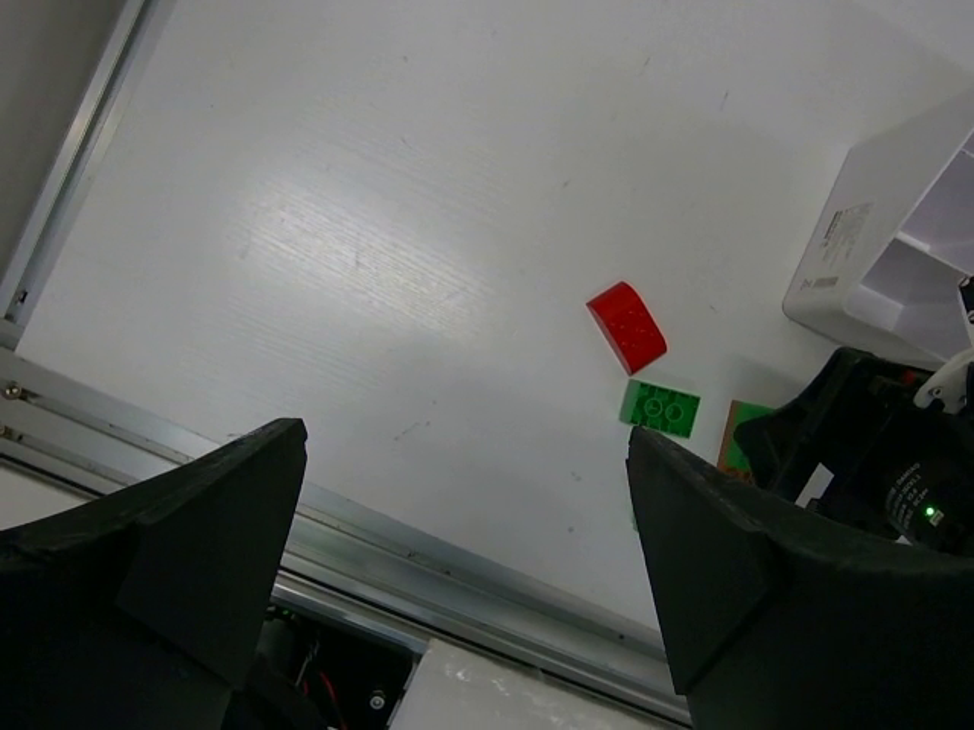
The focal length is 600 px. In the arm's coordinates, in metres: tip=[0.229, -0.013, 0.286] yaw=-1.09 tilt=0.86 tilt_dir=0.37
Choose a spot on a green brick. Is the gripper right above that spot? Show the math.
Green brick: pixel (658, 408)
Where the gripper would land: (430, 381)
Offset right in the image ≈ 0.161 m
Offset up in the image ≈ -0.018 m
Image right, in the arm's axes = (cos(yaw), sin(yaw)) = (cos(-1.09), sin(-1.09)) = (0.462, -0.887)
Image up, in the arm's axes = (-sin(yaw), cos(yaw)) = (0.887, 0.462)
Move = offset right · image right + offset up · image up = 0.161 · (0.462, -0.887) + (-0.018) · (0.887, 0.462) = (0.058, -0.151) m
Goal = tip + move = (0.229, -0.013) + (0.058, -0.151) = (0.287, -0.164) m
Distance to move = √(0.058² + (-0.151)²) = 0.162 m
Lined up (within 0.02 m)? 0.162 ≥ 0.02, so no
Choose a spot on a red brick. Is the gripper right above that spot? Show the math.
Red brick: pixel (627, 326)
Where the gripper would land: (430, 381)
Offset right in the image ≈ 0.138 m
Offset up in the image ≈ 0.040 m
Image right, in the arm's axes = (cos(yaw), sin(yaw)) = (cos(-1.09), sin(-1.09)) = (0.462, -0.887)
Image up, in the arm's axes = (-sin(yaw), cos(yaw)) = (0.887, 0.462)
Move = offset right · image right + offset up · image up = 0.138 · (0.462, -0.887) + 0.040 · (0.887, 0.462) = (0.099, -0.104) m
Goal = tip + move = (0.229, -0.013) + (0.099, -0.104) = (0.328, -0.117) m
Distance to move = √(0.099² + (-0.104)²) = 0.144 m
Lined up (within 0.02 m)? 0.144 ≥ 0.02, so no
